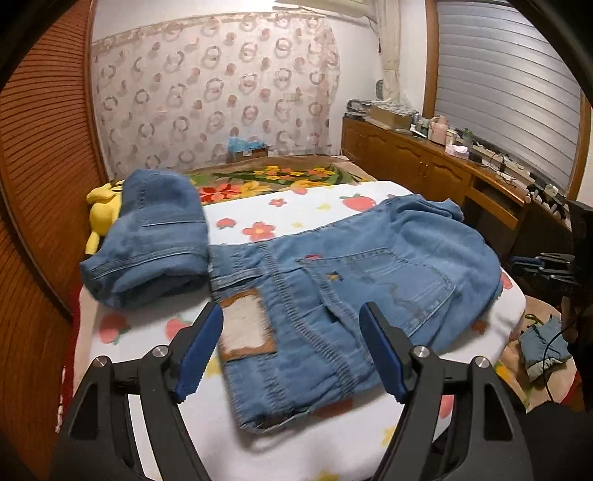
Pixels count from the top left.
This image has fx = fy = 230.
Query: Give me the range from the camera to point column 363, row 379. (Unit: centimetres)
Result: It's roughly 15.6cm from the lens.
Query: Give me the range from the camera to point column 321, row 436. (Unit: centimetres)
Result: It's roughly 14.3cm from the lens.
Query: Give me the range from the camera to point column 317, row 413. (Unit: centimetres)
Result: It's roughly 16.1cm from the lens.
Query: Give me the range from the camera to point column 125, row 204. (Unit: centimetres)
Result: It's roughly 31.4cm from the lens.
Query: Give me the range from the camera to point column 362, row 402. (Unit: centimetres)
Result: It's roughly 16.7cm from the lens.
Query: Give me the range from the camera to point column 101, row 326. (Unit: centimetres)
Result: It's roughly 20.4cm from the lens.
